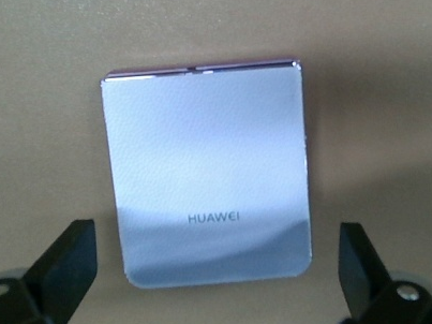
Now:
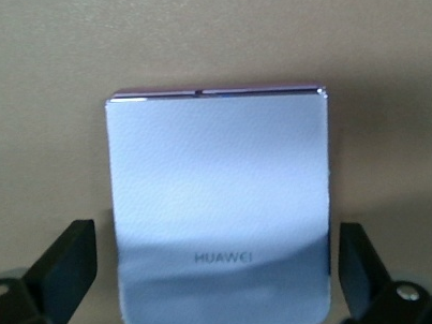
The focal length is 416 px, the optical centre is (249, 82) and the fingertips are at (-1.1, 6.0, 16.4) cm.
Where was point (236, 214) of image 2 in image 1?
[223, 178]
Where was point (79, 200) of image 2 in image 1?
[82, 173]
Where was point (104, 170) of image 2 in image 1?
[103, 145]
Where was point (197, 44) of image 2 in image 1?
[182, 26]
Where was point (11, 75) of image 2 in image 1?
[11, 62]
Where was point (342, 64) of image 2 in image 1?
[315, 39]
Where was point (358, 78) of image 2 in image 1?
[331, 52]
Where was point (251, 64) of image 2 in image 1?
[232, 43]
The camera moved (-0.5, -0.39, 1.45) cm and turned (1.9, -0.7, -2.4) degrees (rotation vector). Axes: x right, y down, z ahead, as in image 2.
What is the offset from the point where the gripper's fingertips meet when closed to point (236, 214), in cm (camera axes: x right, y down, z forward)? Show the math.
In image 1: (223, 178)
Lens distortion: small
With the camera's turn undone = (223, 178) rotated by (-1.9, 0.7, 2.4) degrees = (224, 191)
Disparity in y = 191 - 214 = -23 px
Pixels from centre = 191 - 82 = 109 px
Depth = (focal length * move down - pixels from centre * move ahead) / disparity = (416 * (-0.39) - 109 * 1.45) / (-23) = (-162.24 - 158.05) / (-23) = -320.29 / (-23) = 13.9 cm
Right of the camera = (x - centre x) * depth / focal length = (236 - 249) * 13.9 / 416 = -0.4 cm
Down from the camera = (y - centre y) * depth / focal length = (214 - 82) * 13.9 / 416 = 4.4 cm
From the fingertips = (right, down, depth) - fingertips = (-0.4, 4.4, 13.9) - (-1.1, 6.0, 16.4) = (0.7, -1.6, -2.5) cm
Between the fingers? no
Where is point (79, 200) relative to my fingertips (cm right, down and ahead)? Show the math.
In image 1: (82, 173)
Lens distortion: small
With the camera's turn undone = (82, 173) rotated by (-1.9, 0.7, 2.4) degrees = (83, 180)
Disparity in y = 180 - 200 = -20 px
Pixels from centre = 180 - 82 = 98 px
Depth = (focal length * move down - pixels from centre * move ahead) / disparity = (416 * (-0.39) - 98 * 1.45) / (-20) = (-162.24 - 142.1) / (-20) = -304.34 / (-20) = 15.2 cm
Right of the camera = (x - centre x) * depth / focal length = (79 - 249) * 15.2 / 416 = -6.2 cm
Down from the camera = (y - centre y) * depth / focal length = (200 - 82) * 15.2 / 416 = 4.3 cm
From the fingertips = (right, down, depth) - fingertips = (-6.2, 4.3, 15.2) - (-1.1, 6.0, 16.4) = (-5.1, -1.7, -1.2) cm
Between the fingers? no
